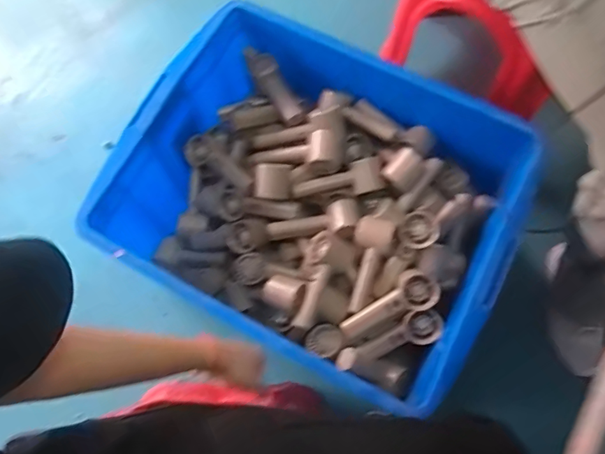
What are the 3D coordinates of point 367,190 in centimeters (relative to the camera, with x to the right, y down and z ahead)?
(11.1, -6.2, 81.9)

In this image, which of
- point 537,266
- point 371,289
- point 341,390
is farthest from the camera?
point 537,266

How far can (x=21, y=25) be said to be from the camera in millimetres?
1262

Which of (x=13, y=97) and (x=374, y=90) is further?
(x=13, y=97)

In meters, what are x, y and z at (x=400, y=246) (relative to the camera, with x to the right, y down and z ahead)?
(0.155, 0.031, 0.759)

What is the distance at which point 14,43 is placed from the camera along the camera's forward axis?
1250mm

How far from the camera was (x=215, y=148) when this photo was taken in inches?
35.48

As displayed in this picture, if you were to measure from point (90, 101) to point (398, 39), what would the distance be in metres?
0.724

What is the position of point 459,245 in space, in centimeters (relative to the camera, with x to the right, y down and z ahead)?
(27.4, 3.3, 83.0)

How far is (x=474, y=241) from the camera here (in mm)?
826

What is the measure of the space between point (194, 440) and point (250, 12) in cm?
66.0

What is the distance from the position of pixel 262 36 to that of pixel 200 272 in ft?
1.460

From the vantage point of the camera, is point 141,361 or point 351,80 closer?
point 141,361

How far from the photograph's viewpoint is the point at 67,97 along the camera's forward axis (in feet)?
3.837

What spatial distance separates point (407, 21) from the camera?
2.822 feet

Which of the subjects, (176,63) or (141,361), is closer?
(141,361)

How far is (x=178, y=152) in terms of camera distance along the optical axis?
869mm

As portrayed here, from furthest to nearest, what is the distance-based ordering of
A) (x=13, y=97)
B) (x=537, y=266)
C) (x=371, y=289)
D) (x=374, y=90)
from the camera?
(x=13, y=97), (x=537, y=266), (x=374, y=90), (x=371, y=289)

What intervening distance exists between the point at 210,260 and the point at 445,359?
467 mm

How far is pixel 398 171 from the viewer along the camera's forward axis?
81.2 cm

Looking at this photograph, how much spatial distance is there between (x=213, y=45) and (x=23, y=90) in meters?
0.634

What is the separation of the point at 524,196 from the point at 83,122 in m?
0.962

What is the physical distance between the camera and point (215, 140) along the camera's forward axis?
94.4 centimetres
